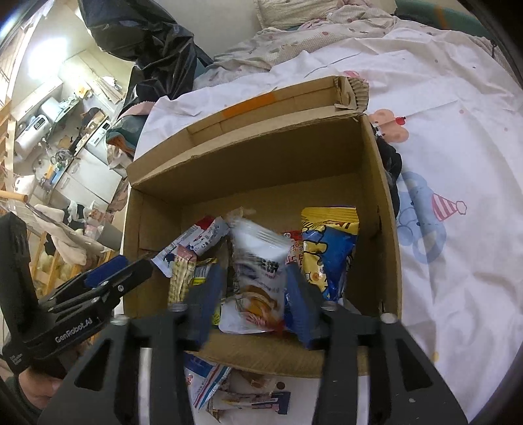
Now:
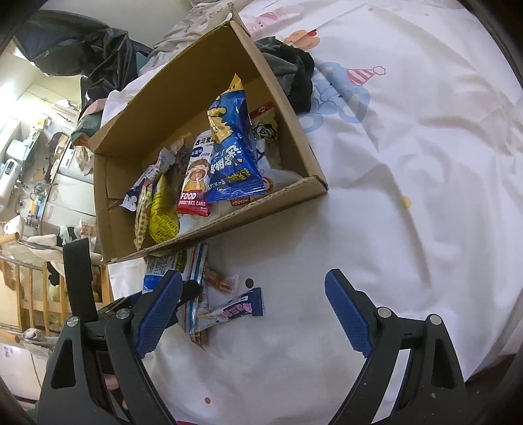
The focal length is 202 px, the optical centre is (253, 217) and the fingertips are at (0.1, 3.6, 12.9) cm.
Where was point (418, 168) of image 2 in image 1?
[456, 326]
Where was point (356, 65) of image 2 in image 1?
[441, 191]
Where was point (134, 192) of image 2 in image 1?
[172, 256]
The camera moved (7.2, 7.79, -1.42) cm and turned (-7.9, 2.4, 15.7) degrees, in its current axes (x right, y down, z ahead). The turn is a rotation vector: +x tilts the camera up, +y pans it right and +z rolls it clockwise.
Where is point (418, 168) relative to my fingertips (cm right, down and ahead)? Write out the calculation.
Match in image 1: (456, 326)
Lens distortion: too large to triangulate
Depth by eye: about 12.7 cm
Right of the camera: about 14.4 cm
Down from the camera: about -4.3 cm
From the fingertips = (right, down, depth) - fingertips = (14.4, -4.3, 12.7) - (0.1, 3.6, 12.9) = (14.3, -7.9, -0.2) cm
Is that point where the fingertips would close? no
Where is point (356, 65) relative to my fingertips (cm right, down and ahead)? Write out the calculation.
Match in image 1: (441, 191)
Lens distortion: too large to triangulate
Depth by eye: about 17.5 cm
Right of the camera: about 13.1 cm
Down from the camera: about -19.3 cm
From the fingertips = (right, down, depth) - fingertips = (13.1, -19.3, 17.5) - (0.1, 3.6, 12.9) = (13.0, -22.9, 4.6) cm
Is that point where the fingertips would close? no
